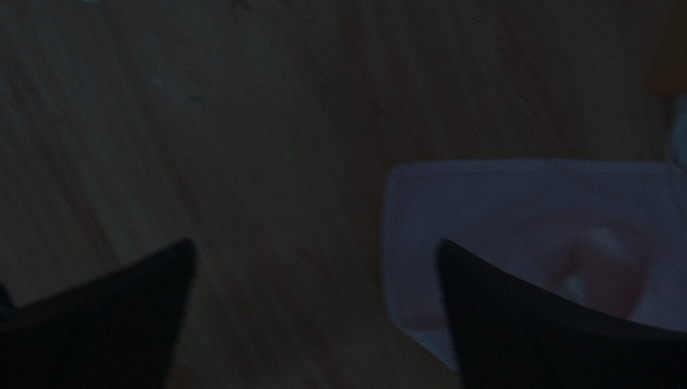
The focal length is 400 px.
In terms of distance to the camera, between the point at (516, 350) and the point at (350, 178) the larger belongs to the point at (350, 178).
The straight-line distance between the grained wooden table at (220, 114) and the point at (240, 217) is 67 mm.
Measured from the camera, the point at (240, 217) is 256 mm away.
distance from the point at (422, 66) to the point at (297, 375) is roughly 224 mm
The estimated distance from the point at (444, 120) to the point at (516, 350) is 205 mm.
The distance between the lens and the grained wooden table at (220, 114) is 250 mm.
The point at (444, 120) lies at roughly 271 mm from the camera.
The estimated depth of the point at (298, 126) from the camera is 257 mm.
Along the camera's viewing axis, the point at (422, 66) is 266 mm out.
